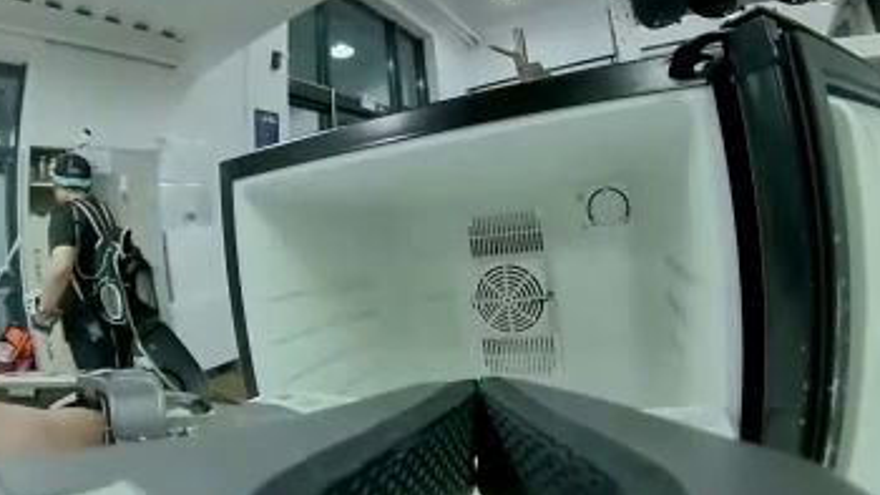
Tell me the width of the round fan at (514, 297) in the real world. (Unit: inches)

3.6 inches.

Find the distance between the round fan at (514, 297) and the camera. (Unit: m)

0.479 meters.

